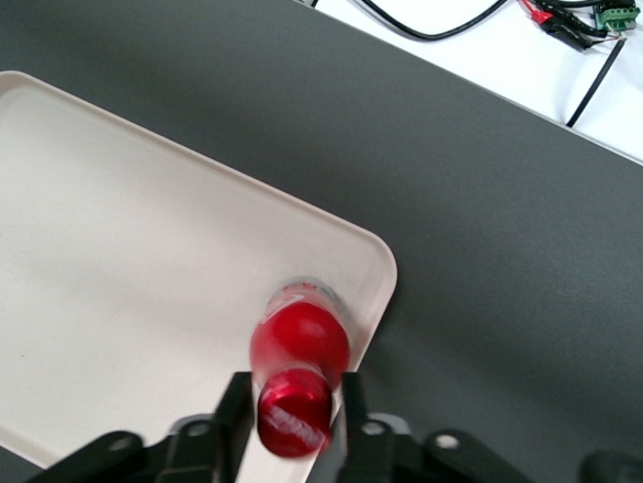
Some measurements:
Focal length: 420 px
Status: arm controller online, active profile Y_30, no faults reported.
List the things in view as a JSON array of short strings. ["bottle with red cap", "cream tray", "dark grey surface", "black gripper", "black cables", "green connector", "white surface"]
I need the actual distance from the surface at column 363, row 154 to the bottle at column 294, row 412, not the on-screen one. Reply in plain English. It comes to 9.6 inches.
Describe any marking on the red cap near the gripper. The red cap has pale, whitish lettering on it.
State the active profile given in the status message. Y_30
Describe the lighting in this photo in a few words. Fairly even, with soft shadows
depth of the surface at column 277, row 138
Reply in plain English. That's 13.6 inches.
